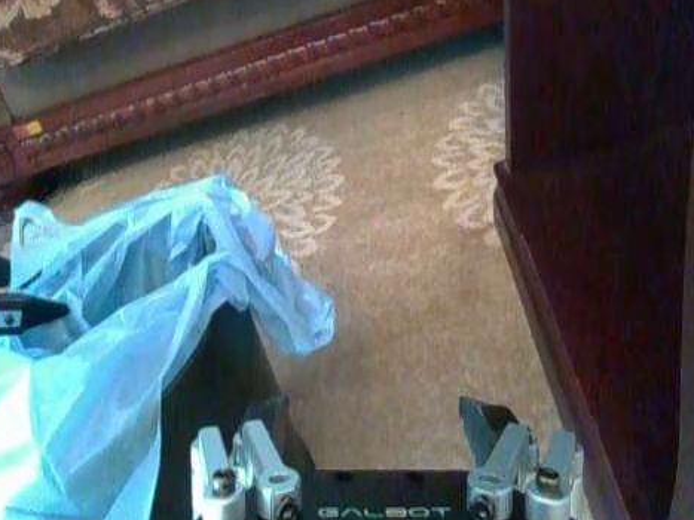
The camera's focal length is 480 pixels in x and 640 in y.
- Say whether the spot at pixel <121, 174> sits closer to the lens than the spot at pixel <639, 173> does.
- no
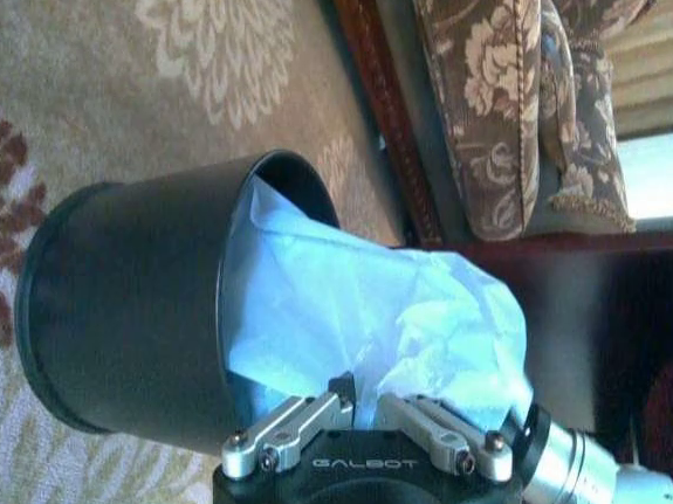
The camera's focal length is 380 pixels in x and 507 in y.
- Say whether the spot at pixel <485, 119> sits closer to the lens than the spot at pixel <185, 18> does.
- no
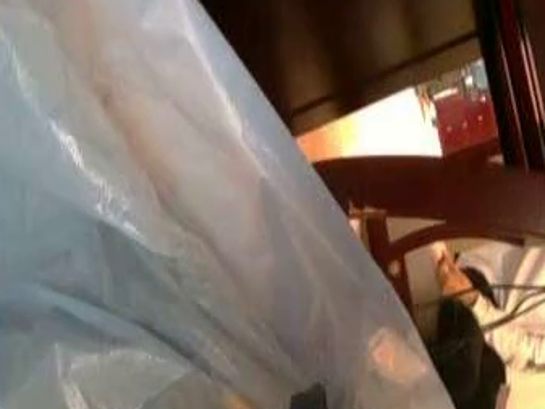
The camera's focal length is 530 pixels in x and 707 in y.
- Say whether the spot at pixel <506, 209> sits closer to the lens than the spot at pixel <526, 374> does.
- yes
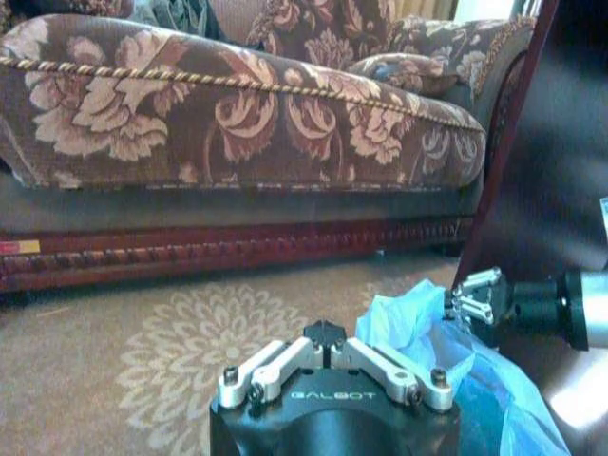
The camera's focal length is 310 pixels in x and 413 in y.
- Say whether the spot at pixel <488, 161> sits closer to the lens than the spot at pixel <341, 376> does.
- no
